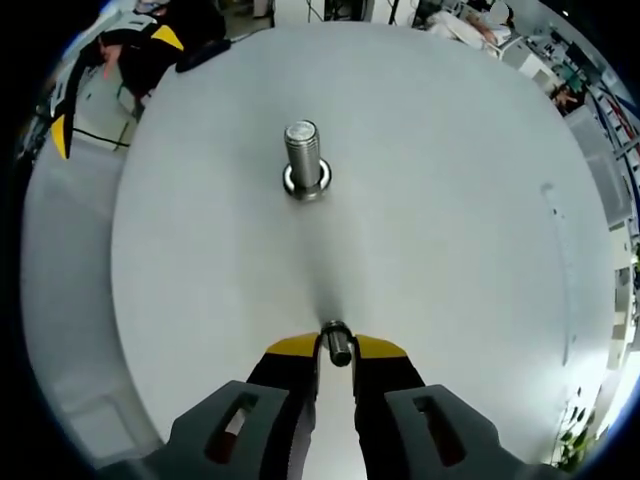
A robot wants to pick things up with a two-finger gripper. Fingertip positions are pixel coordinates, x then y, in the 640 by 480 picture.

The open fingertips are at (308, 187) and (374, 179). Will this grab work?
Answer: No

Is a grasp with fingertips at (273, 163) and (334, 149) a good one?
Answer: Yes

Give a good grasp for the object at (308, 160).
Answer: [[274, 167], [337, 159]]

